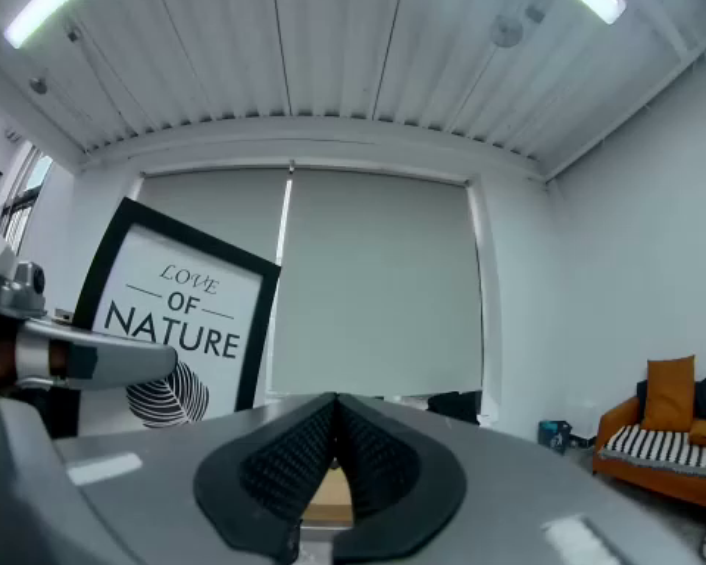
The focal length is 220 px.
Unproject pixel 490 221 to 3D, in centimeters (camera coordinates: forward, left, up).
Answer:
(175.9, -120.7, 53.4)

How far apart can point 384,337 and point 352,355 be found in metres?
0.279

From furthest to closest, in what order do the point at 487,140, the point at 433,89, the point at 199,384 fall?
1. the point at 487,140
2. the point at 433,89
3. the point at 199,384

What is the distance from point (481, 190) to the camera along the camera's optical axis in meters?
1.849

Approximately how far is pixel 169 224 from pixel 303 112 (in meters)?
2.087

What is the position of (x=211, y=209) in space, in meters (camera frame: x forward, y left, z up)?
(1.704, 1.256, 0.660)

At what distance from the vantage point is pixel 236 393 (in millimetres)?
170

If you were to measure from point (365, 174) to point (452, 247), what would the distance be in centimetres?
102.1

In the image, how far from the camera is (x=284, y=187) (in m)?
1.811

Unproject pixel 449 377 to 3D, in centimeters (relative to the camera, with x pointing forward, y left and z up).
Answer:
(164.3, -78.5, -76.0)

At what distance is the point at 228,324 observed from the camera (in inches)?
6.78

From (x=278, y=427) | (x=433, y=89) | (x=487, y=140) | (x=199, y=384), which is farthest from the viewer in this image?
(x=487, y=140)

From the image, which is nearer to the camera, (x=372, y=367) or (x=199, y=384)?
(x=199, y=384)

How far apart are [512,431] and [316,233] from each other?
2326mm

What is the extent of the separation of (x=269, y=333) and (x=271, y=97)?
6.302 feet

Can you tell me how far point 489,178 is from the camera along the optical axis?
186.5 centimetres

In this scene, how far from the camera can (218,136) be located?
5.130ft

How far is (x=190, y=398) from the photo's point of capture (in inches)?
5.66

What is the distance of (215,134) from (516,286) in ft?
9.653

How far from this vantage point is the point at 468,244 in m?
1.900

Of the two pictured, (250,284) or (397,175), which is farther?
(397,175)

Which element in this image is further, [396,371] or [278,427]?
[396,371]

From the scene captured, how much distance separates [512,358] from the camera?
1533 millimetres
